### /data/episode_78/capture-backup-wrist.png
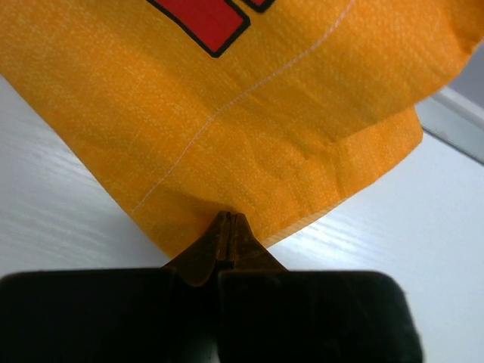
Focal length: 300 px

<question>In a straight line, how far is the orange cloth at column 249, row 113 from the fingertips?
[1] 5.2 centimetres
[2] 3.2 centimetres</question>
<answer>1</answer>
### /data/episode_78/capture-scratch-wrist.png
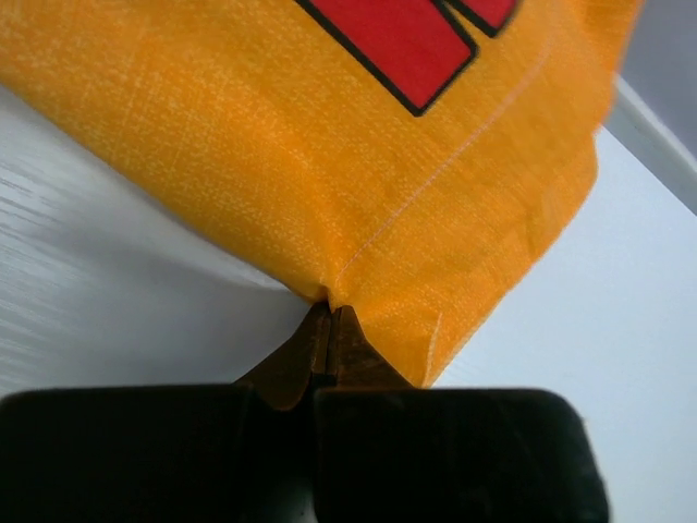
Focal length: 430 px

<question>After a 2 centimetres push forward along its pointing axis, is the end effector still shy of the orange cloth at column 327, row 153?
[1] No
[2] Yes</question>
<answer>2</answer>
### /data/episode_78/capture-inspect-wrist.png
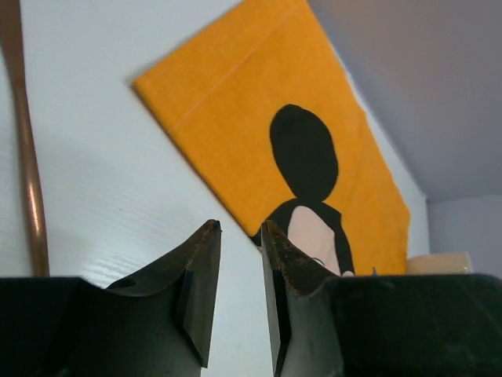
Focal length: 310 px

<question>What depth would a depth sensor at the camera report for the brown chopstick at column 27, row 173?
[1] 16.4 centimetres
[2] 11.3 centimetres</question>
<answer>1</answer>
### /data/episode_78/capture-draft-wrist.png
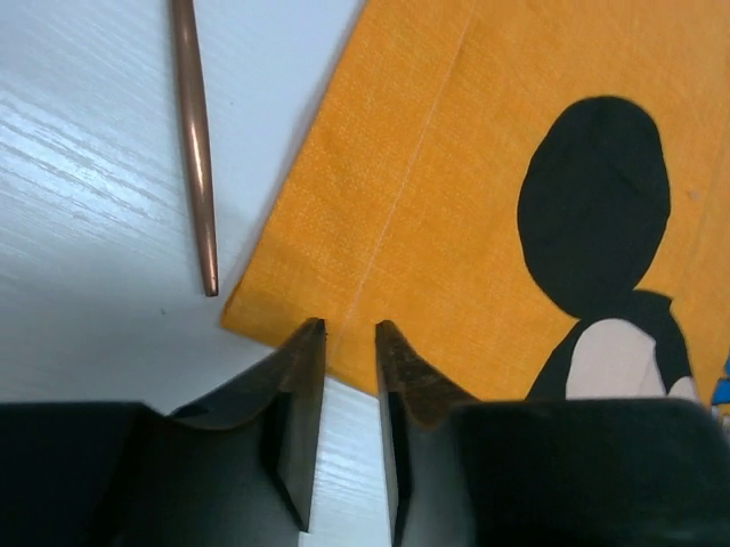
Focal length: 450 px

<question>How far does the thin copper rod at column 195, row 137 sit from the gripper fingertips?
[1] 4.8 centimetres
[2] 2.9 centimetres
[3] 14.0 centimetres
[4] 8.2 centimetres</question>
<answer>4</answer>
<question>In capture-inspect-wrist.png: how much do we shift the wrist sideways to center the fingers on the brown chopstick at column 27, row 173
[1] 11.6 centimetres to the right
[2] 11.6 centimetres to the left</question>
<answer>2</answer>
